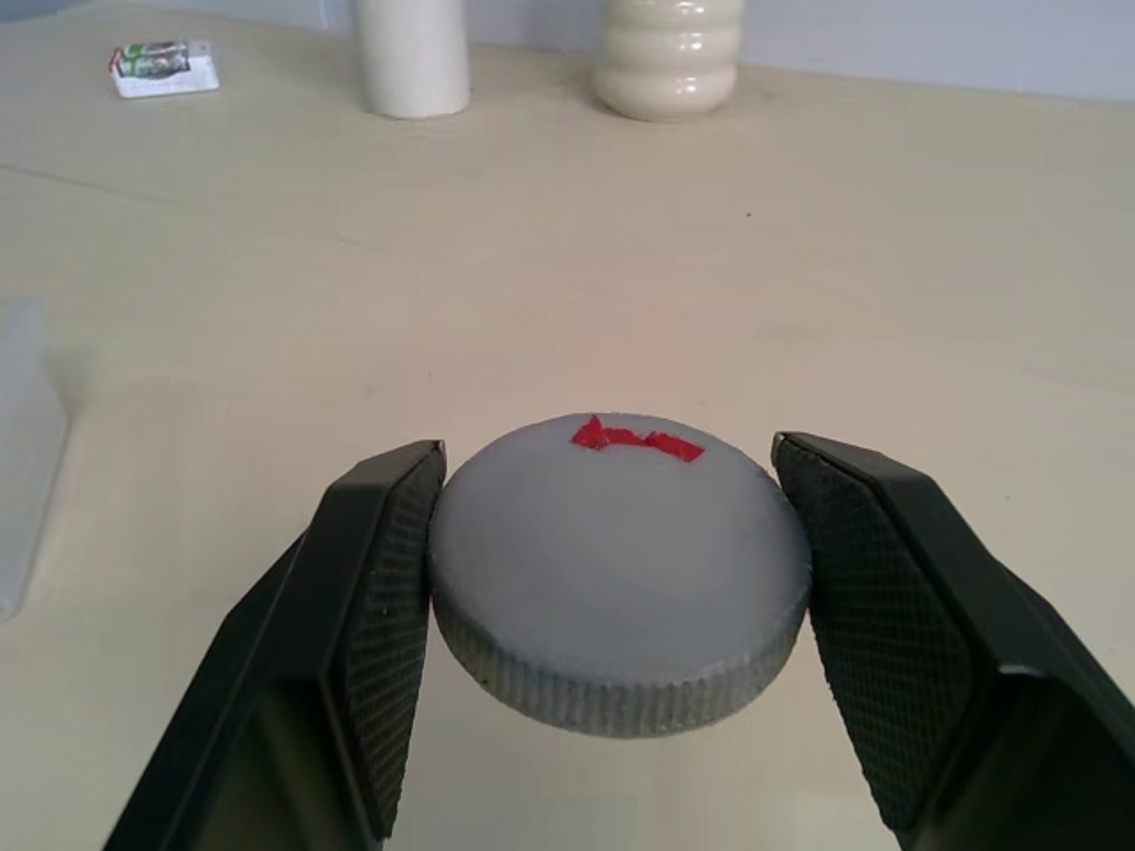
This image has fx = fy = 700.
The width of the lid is 2 inches.
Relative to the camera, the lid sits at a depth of 3 inches.
